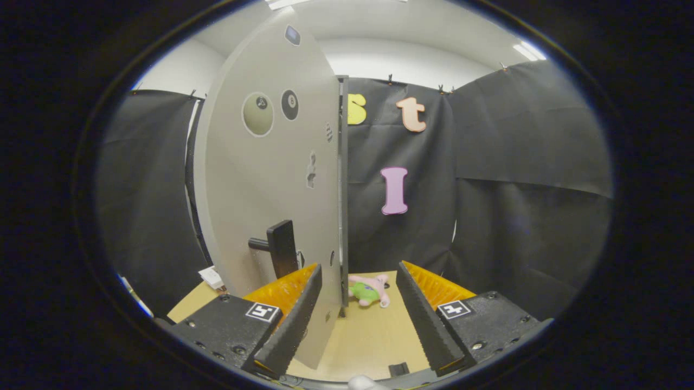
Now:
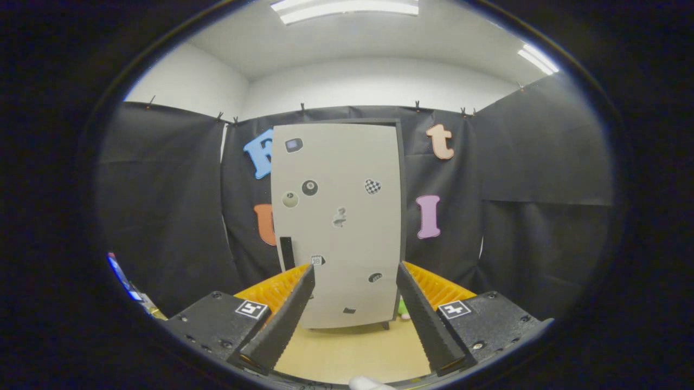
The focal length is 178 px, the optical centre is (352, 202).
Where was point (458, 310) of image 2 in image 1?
on the gripper
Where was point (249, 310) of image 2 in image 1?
on the gripper
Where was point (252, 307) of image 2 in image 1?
on the gripper
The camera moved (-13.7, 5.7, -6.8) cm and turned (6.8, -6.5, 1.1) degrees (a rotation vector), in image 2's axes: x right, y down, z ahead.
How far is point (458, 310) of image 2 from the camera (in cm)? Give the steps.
Match in image 1: it moves with the camera, so can't triangulate
Depth ≈ 6.4 cm
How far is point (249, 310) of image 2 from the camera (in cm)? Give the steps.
Match in image 1: it moves with the camera, so can't triangulate
Depth ≈ 6.4 cm
